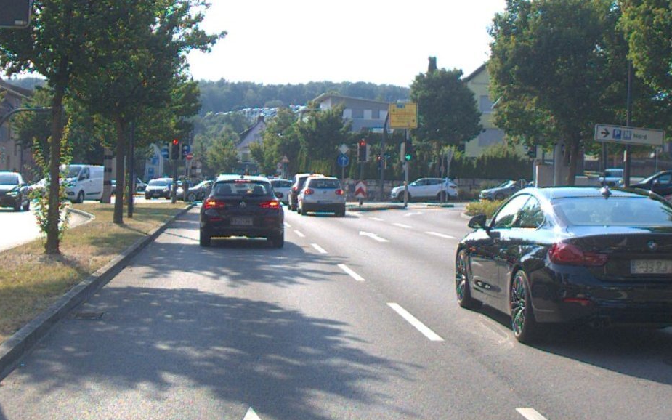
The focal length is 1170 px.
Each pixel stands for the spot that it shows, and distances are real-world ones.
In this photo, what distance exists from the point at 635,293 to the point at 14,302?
6211 mm

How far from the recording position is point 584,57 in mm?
36297

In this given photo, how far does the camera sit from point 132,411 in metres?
7.32

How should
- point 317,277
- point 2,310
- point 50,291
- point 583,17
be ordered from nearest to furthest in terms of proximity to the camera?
point 2,310 → point 50,291 → point 317,277 → point 583,17

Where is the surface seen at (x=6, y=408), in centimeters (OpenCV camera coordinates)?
(-209, 119, 737)

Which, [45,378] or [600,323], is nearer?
[45,378]

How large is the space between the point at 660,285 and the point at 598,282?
50cm

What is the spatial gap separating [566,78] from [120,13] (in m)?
21.2

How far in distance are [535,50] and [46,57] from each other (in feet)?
70.6

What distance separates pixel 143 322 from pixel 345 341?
7.60ft

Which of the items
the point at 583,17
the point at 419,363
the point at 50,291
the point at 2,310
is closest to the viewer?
the point at 419,363

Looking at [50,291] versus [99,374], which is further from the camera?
[50,291]

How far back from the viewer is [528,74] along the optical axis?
36.7 m

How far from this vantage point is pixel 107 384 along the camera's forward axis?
27.4ft

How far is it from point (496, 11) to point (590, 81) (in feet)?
15.5

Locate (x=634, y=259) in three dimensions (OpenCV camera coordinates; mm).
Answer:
(2466, 388, 9872)

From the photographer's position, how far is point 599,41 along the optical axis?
36.3m

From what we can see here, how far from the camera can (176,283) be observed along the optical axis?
16.1 m

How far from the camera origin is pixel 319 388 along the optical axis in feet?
27.4

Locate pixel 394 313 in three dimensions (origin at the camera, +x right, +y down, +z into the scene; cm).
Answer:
(64, 108, 1295)

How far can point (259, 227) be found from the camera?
23.8 metres

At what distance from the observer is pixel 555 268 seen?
9966 millimetres

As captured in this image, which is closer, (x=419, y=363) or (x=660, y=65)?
(x=419, y=363)
